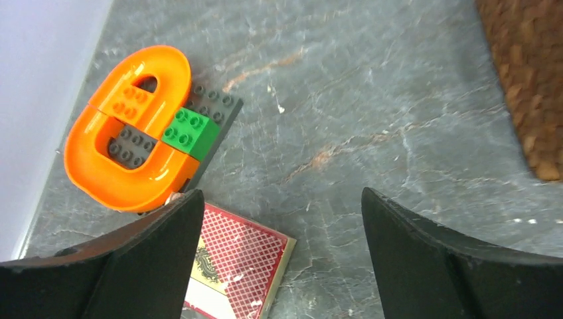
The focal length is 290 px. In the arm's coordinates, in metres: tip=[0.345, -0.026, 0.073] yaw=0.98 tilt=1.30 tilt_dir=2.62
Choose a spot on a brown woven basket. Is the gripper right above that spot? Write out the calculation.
Brown woven basket: at (522, 22)
Going straight down, the gripper lands at: (304, 219)
Offset right in the picture ≈ 0.140 m
Offset up in the picture ≈ 0.094 m
Picture right, in the arm's axes = (cos(yaw), sin(yaw)) = (cos(0.98), sin(0.98)) = (0.557, 0.830)
Picture up, in the arm's axes = (-sin(yaw), cos(yaw)) = (-0.830, 0.557)
Move = offset right × picture right + offset up × picture up = 0.140 × (0.557, 0.830) + 0.094 × (-0.830, 0.557) = (0.000, 0.169) m
Target = tip + move = (0.345, -0.026) + (0.000, 0.169) = (0.345, 0.143) m
Distance to move = √(0.000² + 0.169²) = 0.169 m
Lined up (within 0.02 m)? 0.169 ≥ 0.02, so no
